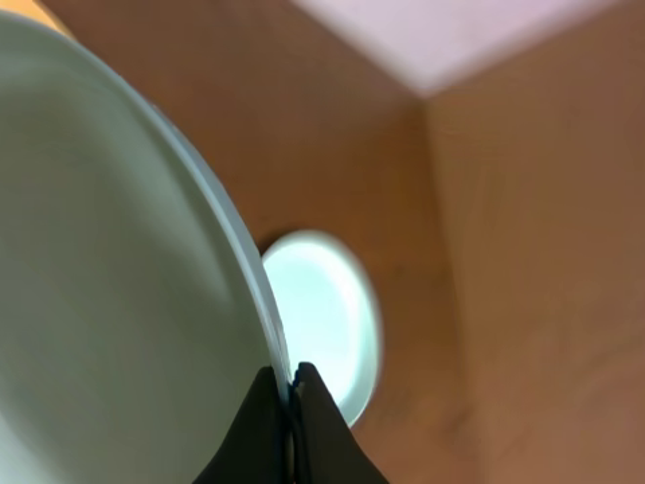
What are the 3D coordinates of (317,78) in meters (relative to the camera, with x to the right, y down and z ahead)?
(-0.007, -0.213, 0.569)

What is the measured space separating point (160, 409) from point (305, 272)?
0.337m

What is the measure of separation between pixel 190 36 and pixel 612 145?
553 millimetres

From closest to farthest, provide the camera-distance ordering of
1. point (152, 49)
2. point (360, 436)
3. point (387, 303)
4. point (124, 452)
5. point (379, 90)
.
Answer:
point (124, 452)
point (152, 49)
point (360, 436)
point (387, 303)
point (379, 90)

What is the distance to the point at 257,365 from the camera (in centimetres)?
10.4

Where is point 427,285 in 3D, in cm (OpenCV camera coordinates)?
(15.0, 6.3, 65.0)

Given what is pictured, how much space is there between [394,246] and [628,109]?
35.0 cm

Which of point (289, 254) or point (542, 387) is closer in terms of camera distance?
point (289, 254)

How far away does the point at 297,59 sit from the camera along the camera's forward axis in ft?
1.789

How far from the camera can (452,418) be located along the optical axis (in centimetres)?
61.0

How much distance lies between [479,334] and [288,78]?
0.464 meters

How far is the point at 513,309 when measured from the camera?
66.2 centimetres

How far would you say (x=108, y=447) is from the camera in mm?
126

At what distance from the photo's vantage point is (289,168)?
0.480 meters

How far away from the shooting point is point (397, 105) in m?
0.726

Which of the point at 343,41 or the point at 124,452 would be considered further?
the point at 343,41

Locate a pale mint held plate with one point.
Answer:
[26,269]

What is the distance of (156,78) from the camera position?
373 mm
